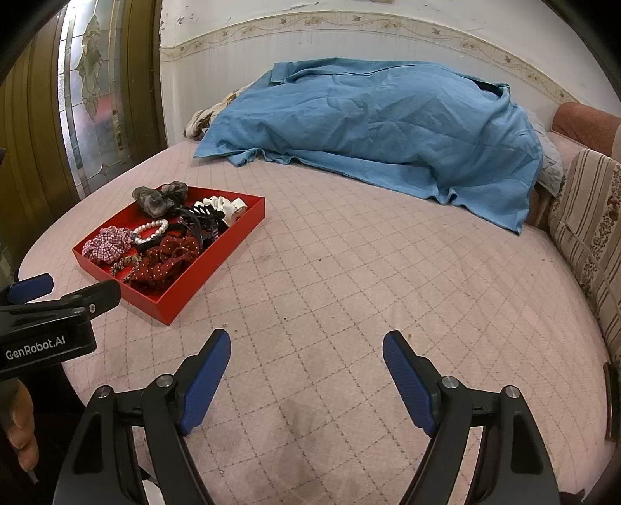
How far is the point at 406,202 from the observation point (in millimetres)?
447

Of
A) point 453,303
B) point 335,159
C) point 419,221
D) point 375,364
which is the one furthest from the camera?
point 335,159

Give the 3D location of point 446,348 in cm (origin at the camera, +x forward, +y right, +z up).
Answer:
(20.8, 14.5, -8.3)

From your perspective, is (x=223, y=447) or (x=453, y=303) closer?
(x=223, y=447)

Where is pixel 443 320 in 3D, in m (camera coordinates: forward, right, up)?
(0.236, 0.157, -0.060)

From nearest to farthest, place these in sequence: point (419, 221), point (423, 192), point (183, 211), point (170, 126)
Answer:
point (183, 211)
point (419, 221)
point (423, 192)
point (170, 126)

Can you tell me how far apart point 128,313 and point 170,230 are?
158 mm

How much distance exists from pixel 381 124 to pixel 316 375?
1.796 feet

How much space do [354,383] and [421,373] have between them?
119mm

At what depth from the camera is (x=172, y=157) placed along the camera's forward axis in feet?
2.10

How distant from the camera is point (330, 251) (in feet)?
1.05

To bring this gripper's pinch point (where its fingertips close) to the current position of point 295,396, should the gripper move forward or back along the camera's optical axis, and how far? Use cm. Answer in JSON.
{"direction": "forward", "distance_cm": 4.2}

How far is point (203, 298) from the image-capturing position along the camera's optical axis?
240mm

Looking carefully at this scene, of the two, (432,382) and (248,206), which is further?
(248,206)

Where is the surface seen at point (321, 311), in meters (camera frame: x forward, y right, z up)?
(0.242, 0.016, -0.045)

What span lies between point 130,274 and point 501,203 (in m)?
0.75

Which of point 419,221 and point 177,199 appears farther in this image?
point 419,221

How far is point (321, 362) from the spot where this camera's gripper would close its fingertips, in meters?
0.08

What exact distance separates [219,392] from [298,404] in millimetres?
64

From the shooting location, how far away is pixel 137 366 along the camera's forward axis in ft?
0.55

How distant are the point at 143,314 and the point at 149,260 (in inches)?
2.42

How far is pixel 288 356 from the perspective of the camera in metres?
0.20

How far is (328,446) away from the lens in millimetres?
140

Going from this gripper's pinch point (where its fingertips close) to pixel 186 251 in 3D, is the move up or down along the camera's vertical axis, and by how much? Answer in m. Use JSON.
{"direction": "up", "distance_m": 0.055}

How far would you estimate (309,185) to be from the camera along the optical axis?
47.9cm

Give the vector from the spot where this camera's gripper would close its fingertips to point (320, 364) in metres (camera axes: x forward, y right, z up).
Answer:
(0.065, 0.011, -0.046)

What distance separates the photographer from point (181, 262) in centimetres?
22.5
